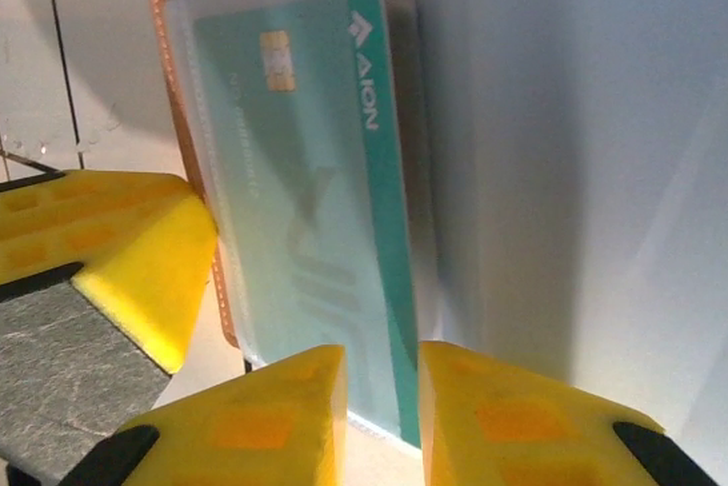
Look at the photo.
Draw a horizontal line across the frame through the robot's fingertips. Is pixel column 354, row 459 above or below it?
Below.

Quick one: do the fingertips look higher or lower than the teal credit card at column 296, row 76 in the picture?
Lower.

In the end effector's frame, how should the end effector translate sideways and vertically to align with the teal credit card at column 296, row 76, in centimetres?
Left 1.5 cm, up 4.6 cm.

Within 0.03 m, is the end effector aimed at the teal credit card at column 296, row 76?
No.

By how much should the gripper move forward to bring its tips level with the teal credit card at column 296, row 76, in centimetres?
Roughly 2.4 cm.

